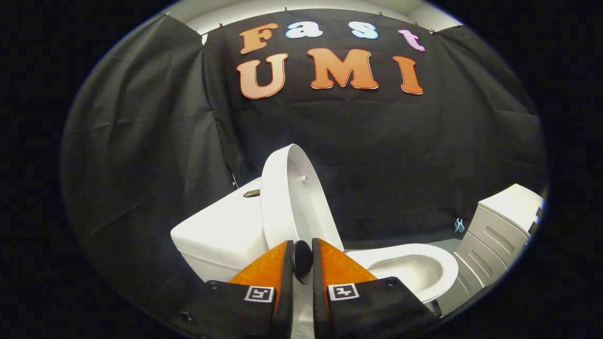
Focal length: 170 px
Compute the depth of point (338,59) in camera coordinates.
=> About 74.3 cm
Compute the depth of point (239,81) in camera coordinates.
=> About 86.5 cm
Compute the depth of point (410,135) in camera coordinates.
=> About 77.9 cm
